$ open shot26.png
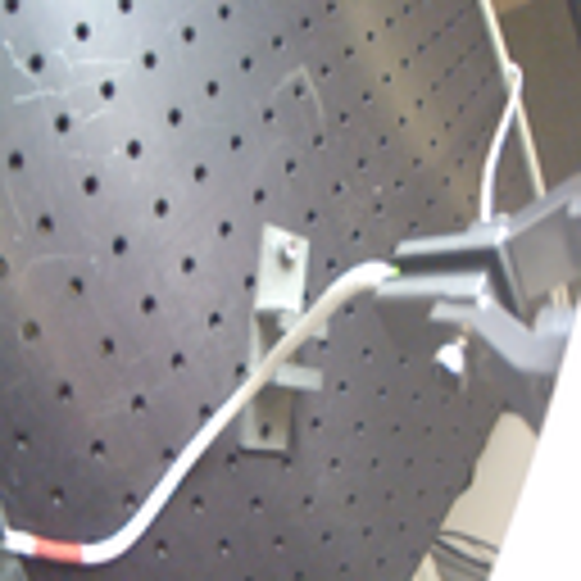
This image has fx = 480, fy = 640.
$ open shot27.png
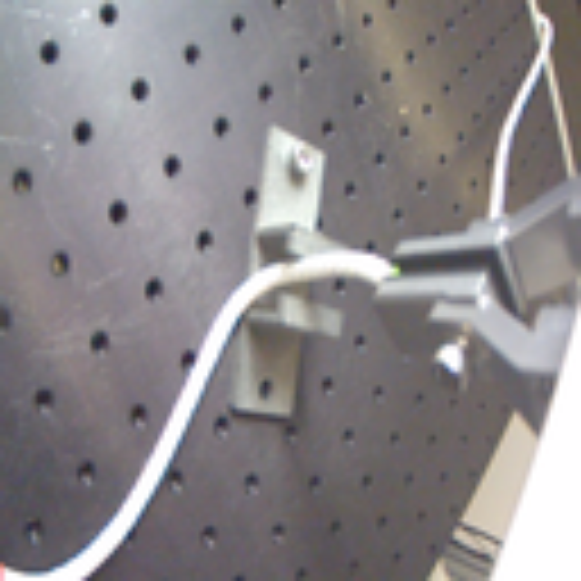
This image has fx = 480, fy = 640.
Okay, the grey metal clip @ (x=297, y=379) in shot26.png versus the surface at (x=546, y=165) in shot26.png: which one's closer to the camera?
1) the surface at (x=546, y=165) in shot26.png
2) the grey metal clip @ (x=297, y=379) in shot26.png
2)
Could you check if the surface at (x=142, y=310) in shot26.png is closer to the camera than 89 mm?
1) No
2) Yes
1)
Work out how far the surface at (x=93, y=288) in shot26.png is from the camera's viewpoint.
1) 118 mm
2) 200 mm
2)
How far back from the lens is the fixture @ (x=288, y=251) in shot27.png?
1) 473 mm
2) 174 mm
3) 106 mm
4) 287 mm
2)
